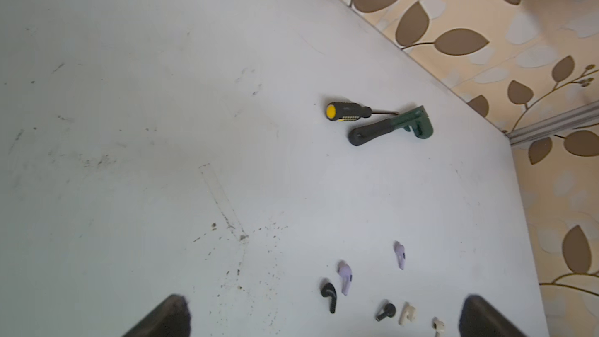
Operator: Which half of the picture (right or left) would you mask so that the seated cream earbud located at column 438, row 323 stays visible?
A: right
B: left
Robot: B: left
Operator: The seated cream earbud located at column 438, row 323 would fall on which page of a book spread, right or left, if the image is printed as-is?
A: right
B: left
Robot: A: right
